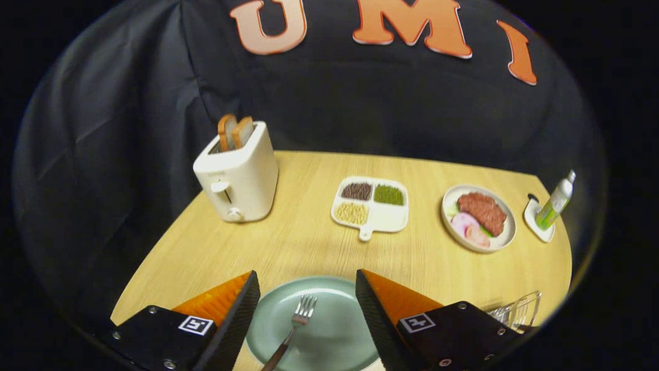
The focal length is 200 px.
| estimated depth of the wooden table at pixel column 302, row 238 | 39.1 cm |
| the spot at pixel column 350, row 223 z distance from camera | 40.2 cm |
| depth of the spot at pixel column 263, row 137 | 41.3 cm |
| nearest to cam (the spot at pixel column 177, row 290|the spot at pixel column 351, row 149) | the spot at pixel column 177, row 290 |
| spatial distance the spot at pixel column 350, row 223 to the wooden table at pixel column 302, row 238 | 10.1 cm |
